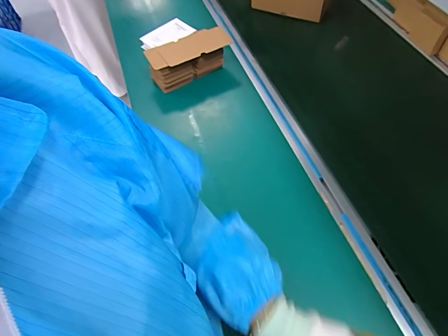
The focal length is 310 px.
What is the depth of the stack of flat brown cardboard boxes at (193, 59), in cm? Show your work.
Endpoints: (150, 72), (232, 41)
Real span ≈ 22.3 cm
Span in pixels = sqrt((232 - 150)^2 + (72 - 41)^2) = 88 px
Distance from the camera = focal length * real span / span in pixels = 310 * 22.3 / 88 = 78.6 cm
